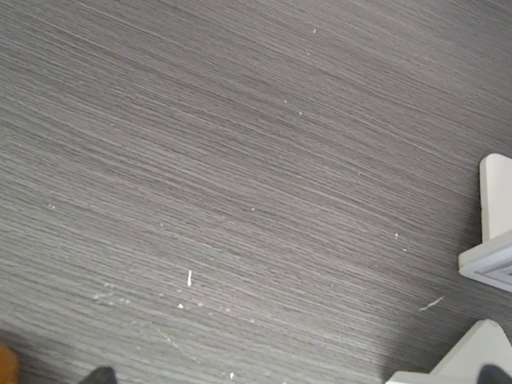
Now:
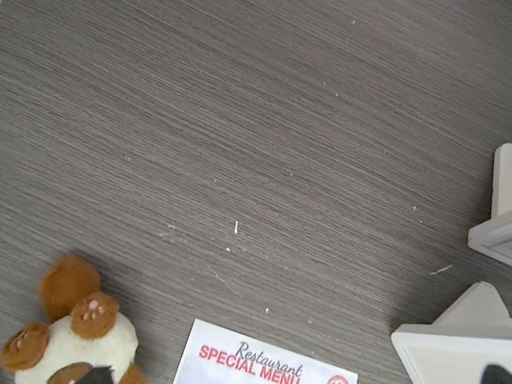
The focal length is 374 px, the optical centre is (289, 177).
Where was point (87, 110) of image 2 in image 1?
out of view
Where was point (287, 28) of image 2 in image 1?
[239, 41]
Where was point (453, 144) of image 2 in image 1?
[433, 159]
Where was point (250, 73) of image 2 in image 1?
[199, 95]
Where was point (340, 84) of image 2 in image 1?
[303, 101]
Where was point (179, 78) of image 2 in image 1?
[114, 106]
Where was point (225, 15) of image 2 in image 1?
[166, 31]
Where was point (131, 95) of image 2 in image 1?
[55, 130]
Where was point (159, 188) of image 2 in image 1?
[92, 240]
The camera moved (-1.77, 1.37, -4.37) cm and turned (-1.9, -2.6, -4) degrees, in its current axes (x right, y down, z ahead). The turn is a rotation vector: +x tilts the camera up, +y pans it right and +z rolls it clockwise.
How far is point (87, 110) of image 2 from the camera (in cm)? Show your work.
Same point in image 1: out of view, so can't triangulate
Estimated depth ~ 30.3 cm
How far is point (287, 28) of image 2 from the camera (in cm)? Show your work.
Same point in image 1: (239, 41)
Lens distortion: small, but non-square pixels can throw off triangulation
Estimated depth ~ 35.2 cm
